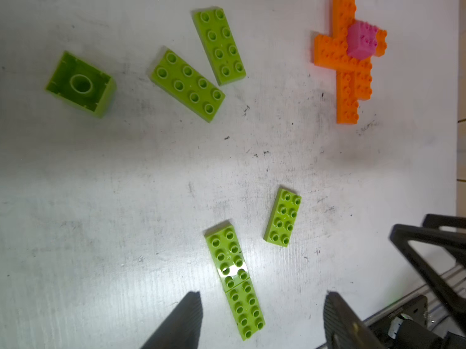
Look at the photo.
Determine whether the short brick at [283, 217] is within 9 centimeters of the end-effector fingertips.
A. Yes
B. No
B
